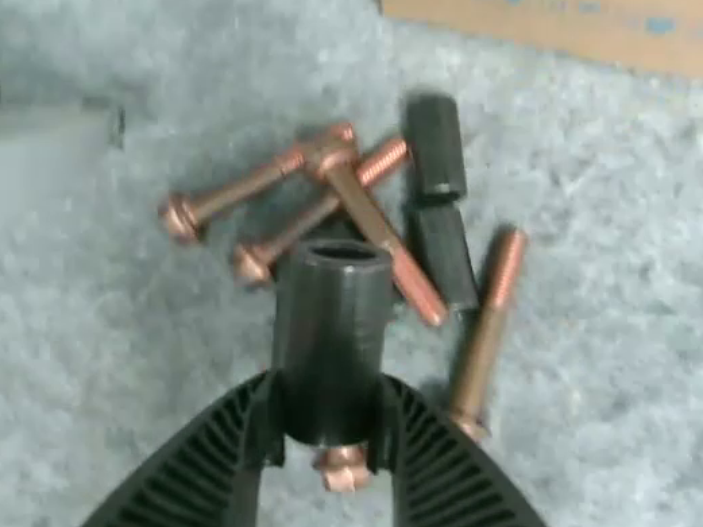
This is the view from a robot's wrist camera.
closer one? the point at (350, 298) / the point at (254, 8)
the point at (350, 298)
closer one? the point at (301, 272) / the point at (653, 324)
the point at (301, 272)
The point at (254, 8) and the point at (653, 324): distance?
My estimate is 182 millimeters.
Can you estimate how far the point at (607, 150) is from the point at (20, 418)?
roughly 223 millimeters
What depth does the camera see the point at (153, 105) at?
233 millimeters.
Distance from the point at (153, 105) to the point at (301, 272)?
155 millimeters or so.
